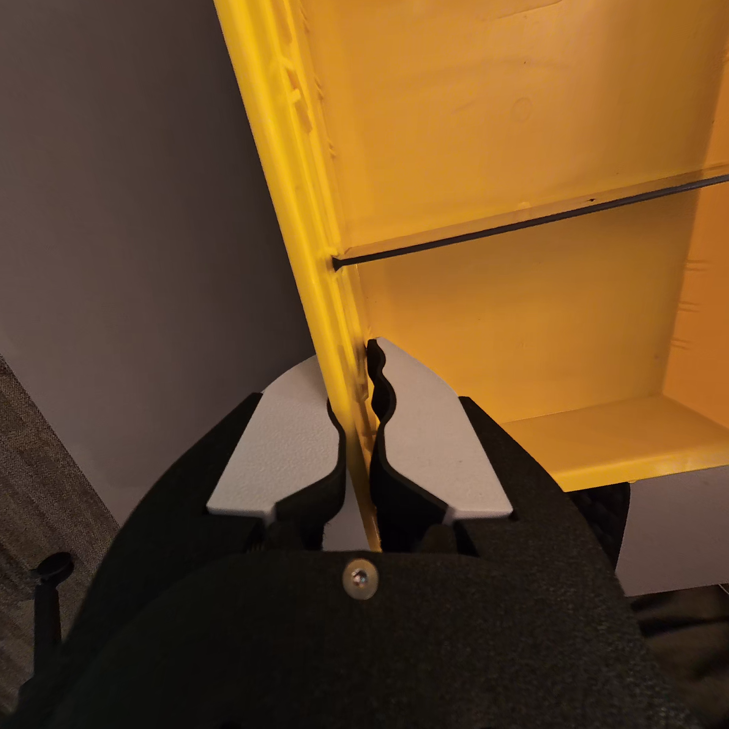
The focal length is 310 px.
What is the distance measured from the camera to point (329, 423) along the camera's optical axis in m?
0.084

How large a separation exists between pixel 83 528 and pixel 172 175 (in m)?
1.630

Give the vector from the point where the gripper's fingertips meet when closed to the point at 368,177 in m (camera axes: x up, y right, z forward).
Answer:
(0.084, 0.004, 0.008)

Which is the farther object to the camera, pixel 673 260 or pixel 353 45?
pixel 673 260

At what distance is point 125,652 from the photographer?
41 mm

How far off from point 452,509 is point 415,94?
0.172 metres

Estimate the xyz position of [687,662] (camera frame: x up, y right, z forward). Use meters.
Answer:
(-0.293, 0.318, 0.301)

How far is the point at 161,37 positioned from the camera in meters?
0.132

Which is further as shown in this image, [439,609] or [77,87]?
[77,87]

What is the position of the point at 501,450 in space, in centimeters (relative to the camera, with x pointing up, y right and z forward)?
(-2.2, 3.5, 7.7)

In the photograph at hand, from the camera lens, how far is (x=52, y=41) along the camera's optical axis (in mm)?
132

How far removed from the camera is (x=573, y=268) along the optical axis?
17.2cm

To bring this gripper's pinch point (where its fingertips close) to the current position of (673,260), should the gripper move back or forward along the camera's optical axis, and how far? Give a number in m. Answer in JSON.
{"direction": "forward", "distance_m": 0.028}

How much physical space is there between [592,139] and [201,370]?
24.5 centimetres

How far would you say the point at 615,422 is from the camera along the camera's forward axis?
191mm

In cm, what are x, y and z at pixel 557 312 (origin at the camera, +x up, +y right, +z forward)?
(3.1, 11.4, 18.1)

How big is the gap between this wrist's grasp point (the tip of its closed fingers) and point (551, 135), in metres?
0.138

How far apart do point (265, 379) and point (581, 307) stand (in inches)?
7.71

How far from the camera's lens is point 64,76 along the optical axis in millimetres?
136

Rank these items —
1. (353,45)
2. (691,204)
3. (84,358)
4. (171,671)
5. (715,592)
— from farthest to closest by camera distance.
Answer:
(715,592)
(84,358)
(691,204)
(353,45)
(171,671)

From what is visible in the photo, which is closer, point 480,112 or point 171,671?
point 171,671

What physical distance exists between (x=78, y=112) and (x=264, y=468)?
0.191 metres

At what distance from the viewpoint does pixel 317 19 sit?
0.129 metres

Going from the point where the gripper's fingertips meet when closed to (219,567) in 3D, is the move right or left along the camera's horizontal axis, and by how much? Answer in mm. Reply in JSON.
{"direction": "left", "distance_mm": 23}

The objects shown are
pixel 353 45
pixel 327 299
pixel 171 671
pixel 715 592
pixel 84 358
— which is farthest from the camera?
pixel 715 592

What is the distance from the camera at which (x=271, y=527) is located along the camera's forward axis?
2.35 inches
